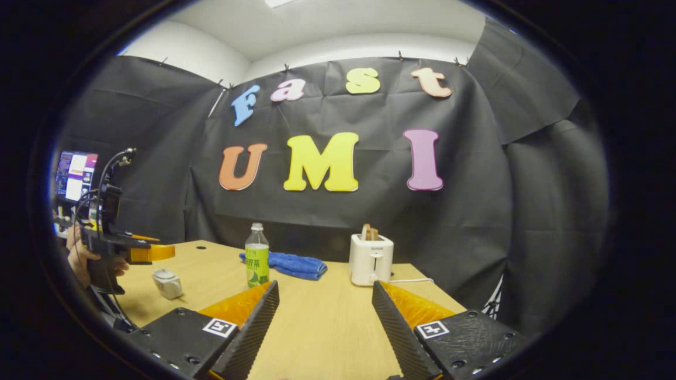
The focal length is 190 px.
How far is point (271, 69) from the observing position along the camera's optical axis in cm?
117.3

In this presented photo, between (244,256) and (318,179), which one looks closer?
(244,256)

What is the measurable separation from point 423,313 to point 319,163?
2.631 feet

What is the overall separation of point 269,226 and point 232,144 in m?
0.665

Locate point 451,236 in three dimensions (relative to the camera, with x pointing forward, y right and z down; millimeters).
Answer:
(633, 462, 202)

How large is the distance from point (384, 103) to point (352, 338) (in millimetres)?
1026

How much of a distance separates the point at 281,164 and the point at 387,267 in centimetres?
70.9

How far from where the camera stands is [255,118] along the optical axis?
3.356 ft

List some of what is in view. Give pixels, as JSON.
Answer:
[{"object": "water bottle", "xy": [257, 257]}]

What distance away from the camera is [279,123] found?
96.0 cm

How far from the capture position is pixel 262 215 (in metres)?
0.844

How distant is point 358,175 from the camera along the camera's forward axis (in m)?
0.781

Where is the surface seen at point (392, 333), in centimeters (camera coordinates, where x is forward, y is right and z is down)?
(7.9, 3.6, 10.0)

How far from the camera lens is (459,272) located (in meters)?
0.581

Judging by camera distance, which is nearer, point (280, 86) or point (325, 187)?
point (325, 187)

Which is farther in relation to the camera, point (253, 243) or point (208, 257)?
point (208, 257)

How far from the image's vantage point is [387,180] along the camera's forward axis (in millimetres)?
741

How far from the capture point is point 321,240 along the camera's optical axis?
2.507 ft
